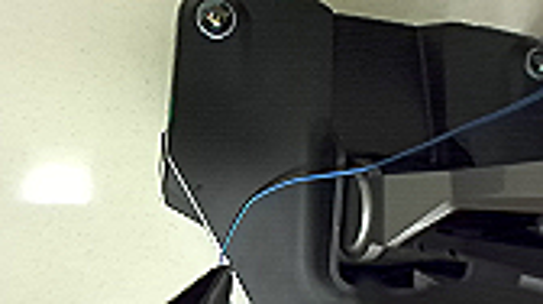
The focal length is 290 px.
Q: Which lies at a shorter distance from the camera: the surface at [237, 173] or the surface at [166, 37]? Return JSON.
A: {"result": "surface at [237, 173]"}
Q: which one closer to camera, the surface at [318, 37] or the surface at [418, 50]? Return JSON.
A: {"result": "surface at [318, 37]"}
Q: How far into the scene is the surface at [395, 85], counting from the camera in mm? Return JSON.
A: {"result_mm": 496}
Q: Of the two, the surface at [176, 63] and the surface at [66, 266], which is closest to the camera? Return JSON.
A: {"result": "surface at [176, 63]"}
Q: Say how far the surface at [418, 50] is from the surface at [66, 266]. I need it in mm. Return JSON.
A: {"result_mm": 858}
